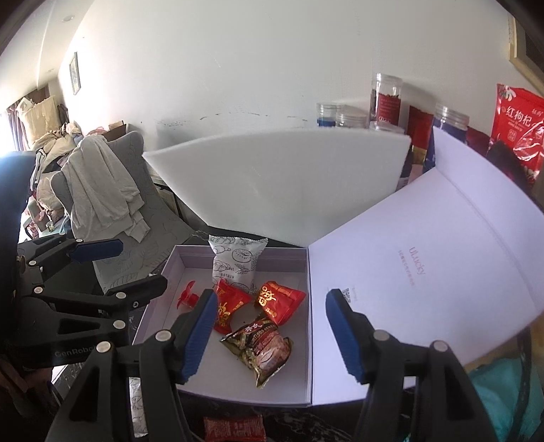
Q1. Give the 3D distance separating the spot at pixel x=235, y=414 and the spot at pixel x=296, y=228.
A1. 30.0 cm.

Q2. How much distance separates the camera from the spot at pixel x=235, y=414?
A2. 18.3 cm.

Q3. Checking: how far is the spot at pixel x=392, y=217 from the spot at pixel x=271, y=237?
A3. 23.6 cm.

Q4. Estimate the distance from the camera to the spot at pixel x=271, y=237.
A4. 41.6 cm.

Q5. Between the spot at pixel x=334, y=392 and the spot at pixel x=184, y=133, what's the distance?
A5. 81.7 cm.

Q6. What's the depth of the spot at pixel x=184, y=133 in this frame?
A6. 69.8 cm.

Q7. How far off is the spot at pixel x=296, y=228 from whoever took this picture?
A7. 36.8 cm.

